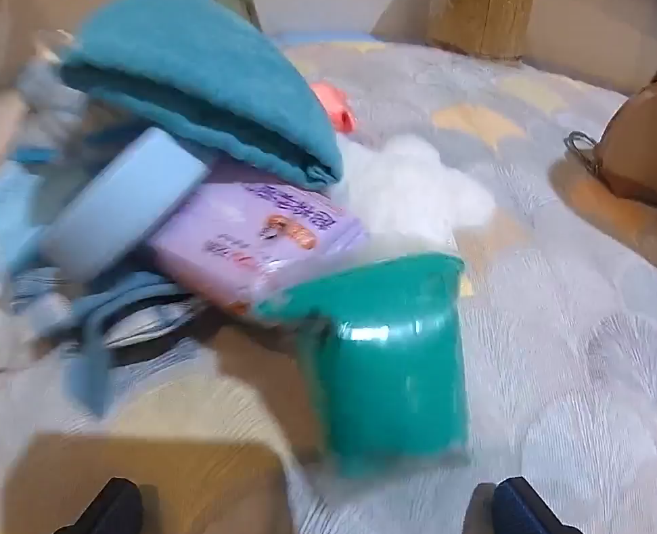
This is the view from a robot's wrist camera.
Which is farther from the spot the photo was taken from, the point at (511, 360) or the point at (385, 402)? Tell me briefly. The more distant is the point at (511, 360).
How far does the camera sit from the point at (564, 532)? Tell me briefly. Around 2.6 in.
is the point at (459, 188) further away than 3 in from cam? Yep.
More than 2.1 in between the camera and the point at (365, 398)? Yep.
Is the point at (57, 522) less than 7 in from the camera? Yep.
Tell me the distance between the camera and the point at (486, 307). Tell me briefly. Its depth is about 5.6 in.
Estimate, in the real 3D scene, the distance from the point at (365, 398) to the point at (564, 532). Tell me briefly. Just about 2.2 in.
